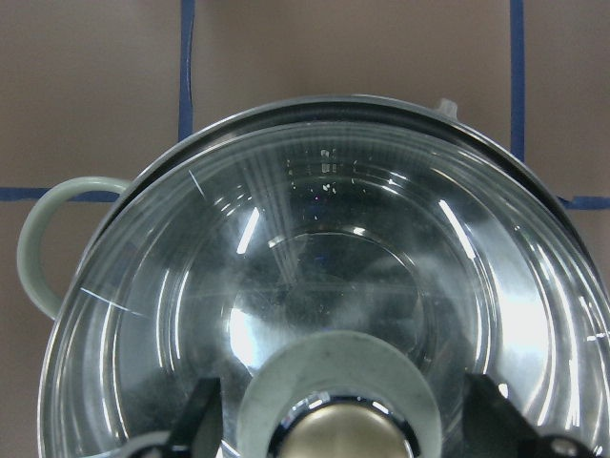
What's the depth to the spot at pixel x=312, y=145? The distance between the lens and the spot at pixel x=312, y=145 is 19.7 cm.
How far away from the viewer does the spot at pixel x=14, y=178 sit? The spot at pixel x=14, y=178 is at a depth of 32.4 cm.
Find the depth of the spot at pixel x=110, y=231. The distance from the camera to the spot at pixel x=110, y=231 is 18.7 cm.
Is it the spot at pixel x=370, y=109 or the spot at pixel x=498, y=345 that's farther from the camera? Measured from the camera, the farther of the spot at pixel x=370, y=109 and the spot at pixel x=498, y=345 is the spot at pixel x=498, y=345.
